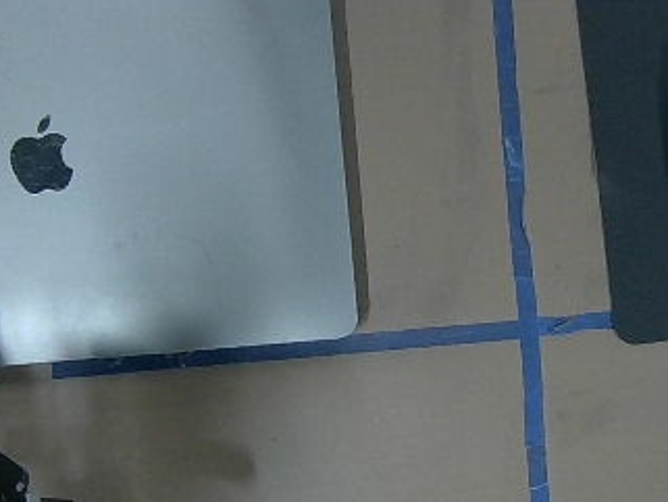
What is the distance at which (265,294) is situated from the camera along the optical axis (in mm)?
502

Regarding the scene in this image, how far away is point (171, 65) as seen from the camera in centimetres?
50.6

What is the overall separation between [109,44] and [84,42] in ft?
0.041

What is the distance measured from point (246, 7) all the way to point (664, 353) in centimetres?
27.7

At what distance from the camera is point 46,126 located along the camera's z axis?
20.18 inches

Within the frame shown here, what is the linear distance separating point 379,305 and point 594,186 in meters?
0.127

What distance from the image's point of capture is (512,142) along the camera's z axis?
0.494 meters

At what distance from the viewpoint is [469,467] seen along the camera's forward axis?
19.62 inches

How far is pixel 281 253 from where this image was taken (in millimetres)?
501

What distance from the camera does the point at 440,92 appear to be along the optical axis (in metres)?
0.497

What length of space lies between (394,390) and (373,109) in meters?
0.146

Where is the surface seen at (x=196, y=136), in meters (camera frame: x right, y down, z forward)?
(-0.069, -0.057, 0.505)

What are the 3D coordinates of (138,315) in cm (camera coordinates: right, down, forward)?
(-10.1, 3.4, 50.9)

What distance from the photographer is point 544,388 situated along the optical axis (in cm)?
49.4

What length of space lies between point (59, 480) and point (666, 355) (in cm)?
32.9

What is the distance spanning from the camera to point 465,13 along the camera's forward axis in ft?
1.625

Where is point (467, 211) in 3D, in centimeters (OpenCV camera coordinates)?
(6.9, -2.0, 49.7)

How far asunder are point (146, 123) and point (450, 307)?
0.180m
